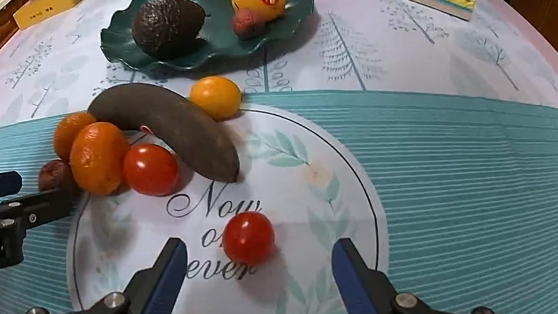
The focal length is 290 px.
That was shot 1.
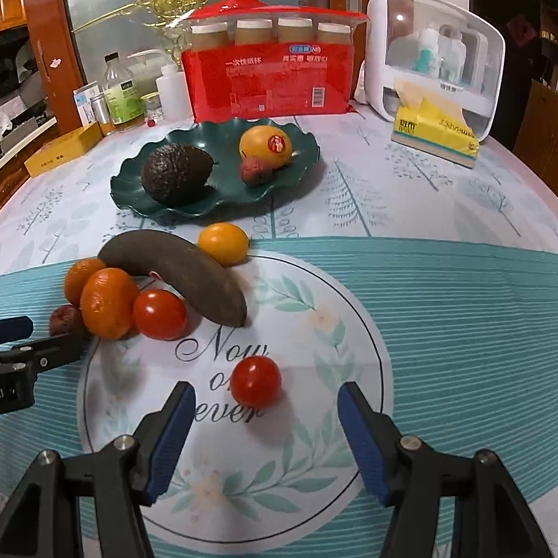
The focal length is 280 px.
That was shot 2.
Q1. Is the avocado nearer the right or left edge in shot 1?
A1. left

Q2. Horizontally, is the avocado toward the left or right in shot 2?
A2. left

